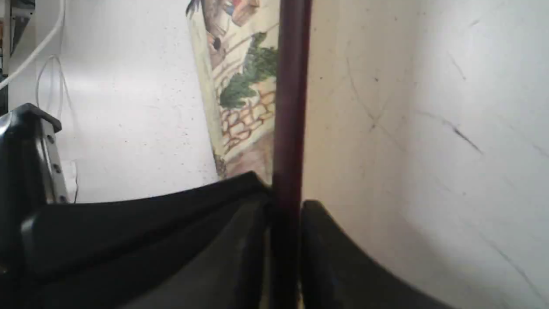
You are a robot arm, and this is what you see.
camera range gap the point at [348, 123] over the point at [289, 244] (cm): 2
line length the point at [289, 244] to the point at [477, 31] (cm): 7
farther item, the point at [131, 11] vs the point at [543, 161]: point at [131, 11]
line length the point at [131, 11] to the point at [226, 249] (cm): 28
